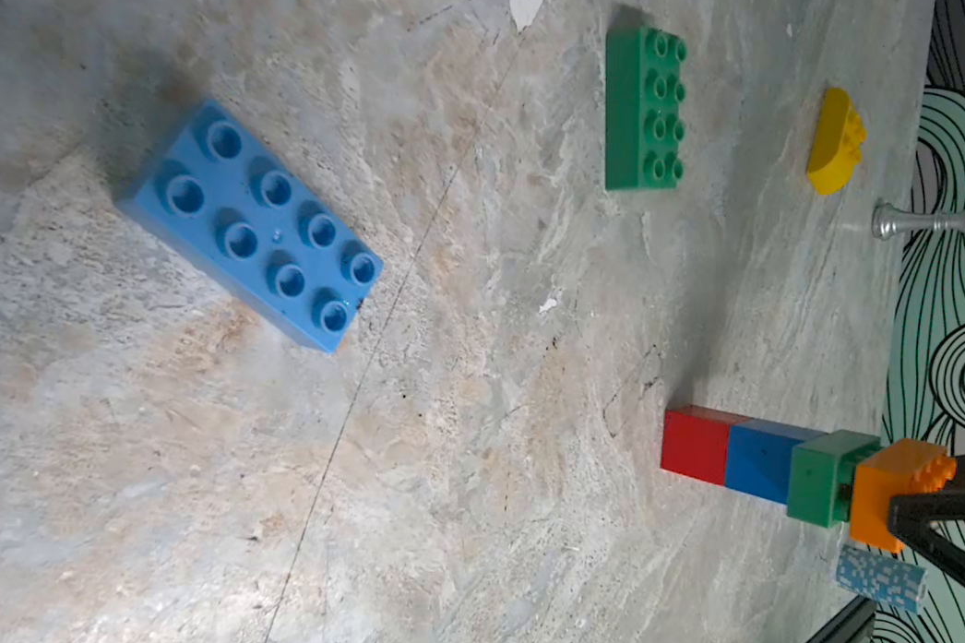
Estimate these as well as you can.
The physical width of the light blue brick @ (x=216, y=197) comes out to 3.2 centimeters.
